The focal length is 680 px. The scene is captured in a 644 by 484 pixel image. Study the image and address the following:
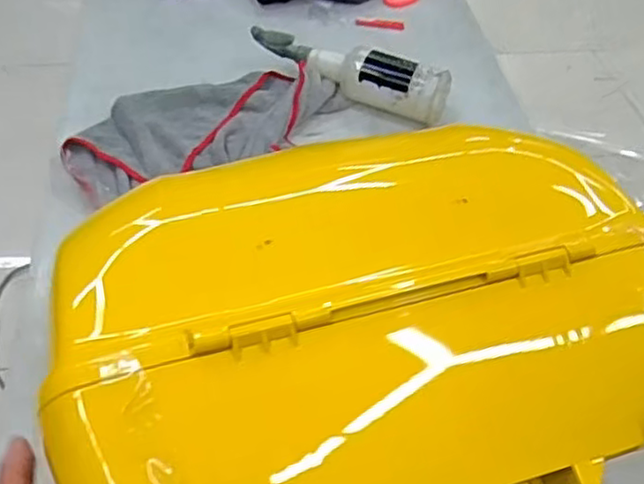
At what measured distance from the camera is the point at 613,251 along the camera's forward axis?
40.8 cm

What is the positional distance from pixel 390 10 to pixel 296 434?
1103 millimetres

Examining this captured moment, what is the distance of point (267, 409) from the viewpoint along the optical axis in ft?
1.138

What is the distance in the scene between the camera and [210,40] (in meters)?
1.183

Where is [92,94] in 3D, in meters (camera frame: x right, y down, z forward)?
(-0.346, -0.221, 1.019)

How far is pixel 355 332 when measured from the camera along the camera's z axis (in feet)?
1.187

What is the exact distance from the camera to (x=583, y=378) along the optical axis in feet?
1.311

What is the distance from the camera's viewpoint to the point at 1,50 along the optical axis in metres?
2.071

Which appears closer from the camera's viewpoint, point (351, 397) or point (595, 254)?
point (351, 397)

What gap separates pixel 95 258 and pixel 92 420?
0.370 feet

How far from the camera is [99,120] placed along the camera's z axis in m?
0.971

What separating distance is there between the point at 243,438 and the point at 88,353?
9.2 centimetres

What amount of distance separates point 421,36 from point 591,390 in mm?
950

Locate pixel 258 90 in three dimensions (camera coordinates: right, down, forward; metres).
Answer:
(-0.099, -0.238, 1.066)

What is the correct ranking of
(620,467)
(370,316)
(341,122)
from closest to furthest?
(370,316) < (620,467) < (341,122)

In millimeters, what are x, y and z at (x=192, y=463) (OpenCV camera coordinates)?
(-63, 107, 329)

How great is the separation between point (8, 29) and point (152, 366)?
6.842ft

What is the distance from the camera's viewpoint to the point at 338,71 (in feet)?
3.460

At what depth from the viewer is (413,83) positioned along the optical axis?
40.20 inches

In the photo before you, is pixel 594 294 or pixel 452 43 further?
pixel 452 43

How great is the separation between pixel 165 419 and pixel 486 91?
90.6 centimetres

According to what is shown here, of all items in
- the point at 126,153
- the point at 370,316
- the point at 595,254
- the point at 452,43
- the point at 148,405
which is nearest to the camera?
the point at 148,405

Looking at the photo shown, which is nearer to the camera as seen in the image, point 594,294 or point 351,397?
point 351,397
